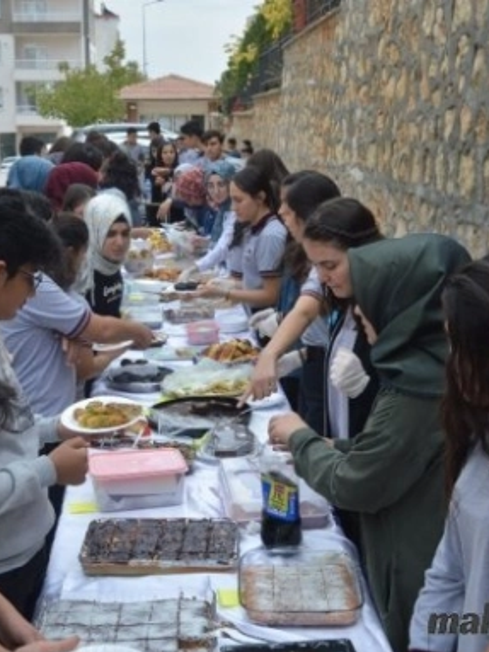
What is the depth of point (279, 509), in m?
2.605
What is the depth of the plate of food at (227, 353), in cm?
479.7
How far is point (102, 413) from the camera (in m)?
3.477
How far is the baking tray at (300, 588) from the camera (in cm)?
234.9
